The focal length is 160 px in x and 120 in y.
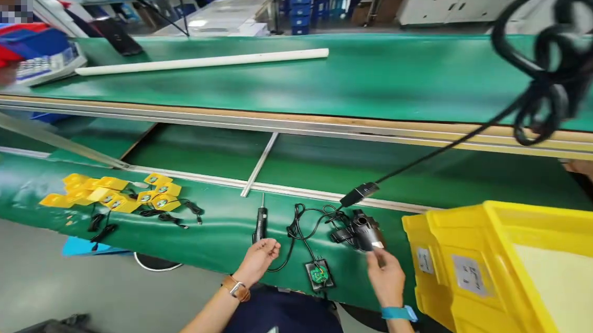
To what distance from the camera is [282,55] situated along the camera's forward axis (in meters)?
0.35

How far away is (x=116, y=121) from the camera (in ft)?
2.60

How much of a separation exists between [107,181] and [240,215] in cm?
66.6

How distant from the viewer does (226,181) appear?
0.75 metres

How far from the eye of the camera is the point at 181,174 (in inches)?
29.93

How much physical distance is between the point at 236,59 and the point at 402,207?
83.0 cm

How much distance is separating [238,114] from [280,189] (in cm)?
51.7

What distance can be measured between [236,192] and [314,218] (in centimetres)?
36.3

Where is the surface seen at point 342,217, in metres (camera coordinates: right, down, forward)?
(0.160, 0.240, 0.598)

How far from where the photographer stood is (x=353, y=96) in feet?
1.51

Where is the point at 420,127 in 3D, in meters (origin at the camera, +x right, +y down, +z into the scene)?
(0.196, -0.083, 0.281)

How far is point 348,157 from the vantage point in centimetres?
85.9

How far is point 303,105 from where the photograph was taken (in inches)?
19.00

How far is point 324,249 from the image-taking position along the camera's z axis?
584mm

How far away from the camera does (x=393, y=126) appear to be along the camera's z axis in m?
0.28

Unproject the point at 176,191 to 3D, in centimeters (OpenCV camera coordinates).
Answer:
(-53.4, 14.5, 68.1)

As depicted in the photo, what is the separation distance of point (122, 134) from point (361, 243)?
1319 mm

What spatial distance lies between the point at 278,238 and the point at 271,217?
0.319 feet
